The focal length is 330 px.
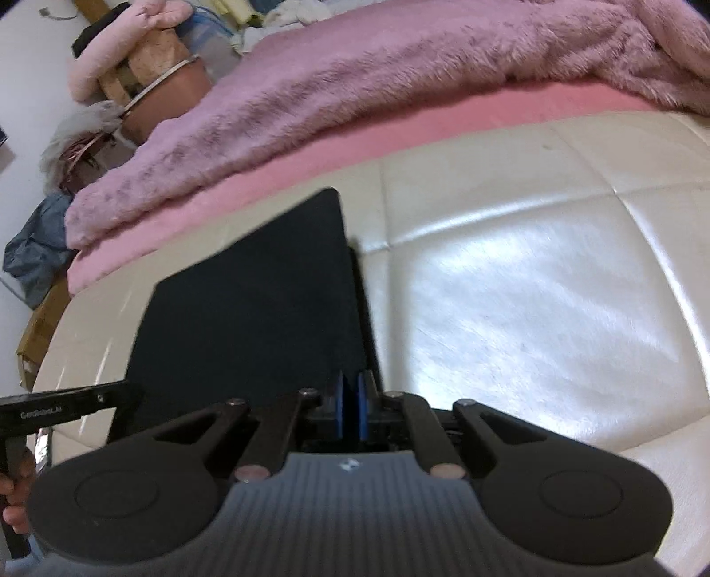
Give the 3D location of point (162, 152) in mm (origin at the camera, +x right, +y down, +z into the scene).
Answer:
(-309, -239, 440)

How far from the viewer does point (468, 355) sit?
0.18 m

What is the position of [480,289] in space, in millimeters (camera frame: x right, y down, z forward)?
(82, -6, 199)

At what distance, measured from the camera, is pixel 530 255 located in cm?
19.7

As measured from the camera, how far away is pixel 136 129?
4.939ft

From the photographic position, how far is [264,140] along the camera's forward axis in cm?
40.6

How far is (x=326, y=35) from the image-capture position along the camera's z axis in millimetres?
853

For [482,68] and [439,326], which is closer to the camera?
[439,326]

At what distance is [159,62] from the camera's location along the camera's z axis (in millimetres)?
1222

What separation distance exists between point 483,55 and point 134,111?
1940 millimetres

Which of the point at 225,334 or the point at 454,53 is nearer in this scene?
the point at 225,334

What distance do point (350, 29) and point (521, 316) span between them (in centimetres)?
103.0

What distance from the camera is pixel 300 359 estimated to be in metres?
0.19

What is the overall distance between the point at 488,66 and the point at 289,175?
29.4cm

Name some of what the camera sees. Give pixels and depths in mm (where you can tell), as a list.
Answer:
- blue cloth (36, 249)
- pants (249, 302): 236 mm

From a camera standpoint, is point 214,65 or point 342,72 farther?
point 214,65

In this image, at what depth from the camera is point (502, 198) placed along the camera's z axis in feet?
0.77

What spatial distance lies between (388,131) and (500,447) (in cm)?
37.8
